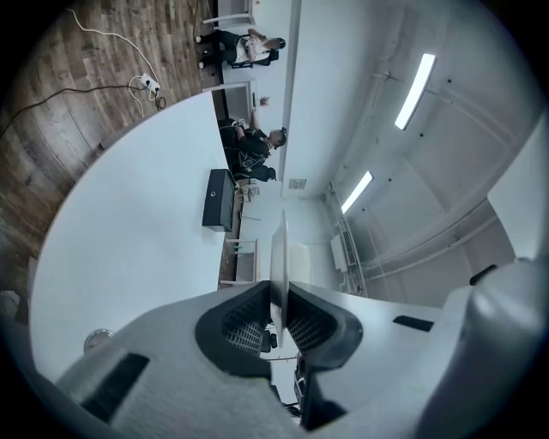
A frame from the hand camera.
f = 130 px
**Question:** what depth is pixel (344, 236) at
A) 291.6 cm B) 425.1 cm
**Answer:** A

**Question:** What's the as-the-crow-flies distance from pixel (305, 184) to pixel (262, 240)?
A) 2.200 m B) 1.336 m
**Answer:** A

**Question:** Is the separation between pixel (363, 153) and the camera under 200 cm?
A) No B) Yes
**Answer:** A

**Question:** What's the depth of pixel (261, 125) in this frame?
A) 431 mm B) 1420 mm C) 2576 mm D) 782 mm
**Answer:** C

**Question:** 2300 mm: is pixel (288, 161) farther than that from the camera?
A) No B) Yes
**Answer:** B

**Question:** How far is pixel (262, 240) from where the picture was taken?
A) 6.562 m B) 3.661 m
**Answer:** B

